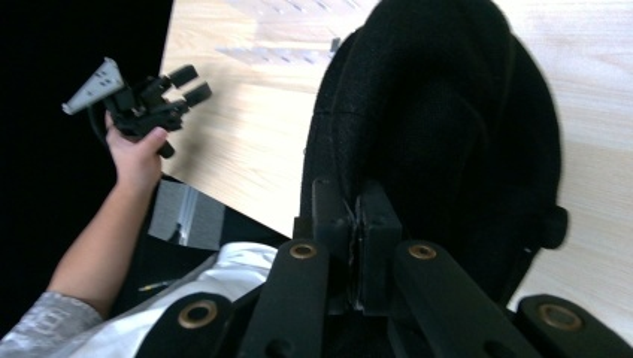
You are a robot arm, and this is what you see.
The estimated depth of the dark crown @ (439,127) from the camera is 12.6 centimetres.
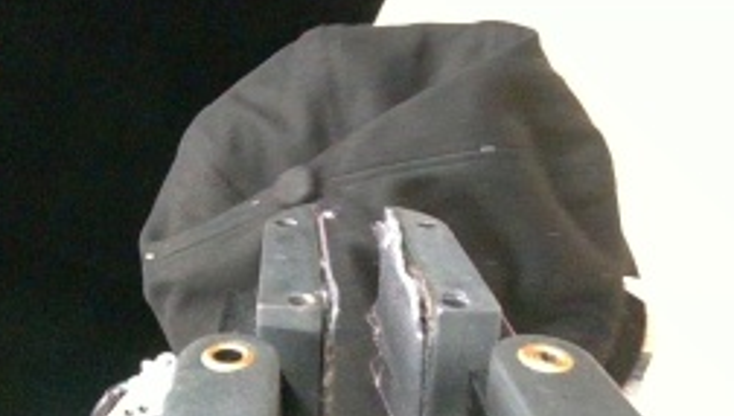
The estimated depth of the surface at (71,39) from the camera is 106.2 centimetres.
